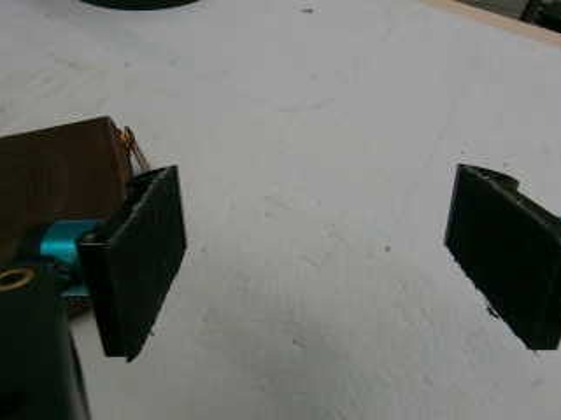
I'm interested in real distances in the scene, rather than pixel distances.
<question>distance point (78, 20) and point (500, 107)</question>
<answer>31.5 centimetres</answer>
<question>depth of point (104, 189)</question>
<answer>15.0 centimetres</answer>
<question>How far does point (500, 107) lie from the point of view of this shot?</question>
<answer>25.3 centimetres</answer>
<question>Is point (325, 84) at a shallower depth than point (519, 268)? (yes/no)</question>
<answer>no</answer>
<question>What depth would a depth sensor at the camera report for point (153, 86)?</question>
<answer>24.7 centimetres</answer>
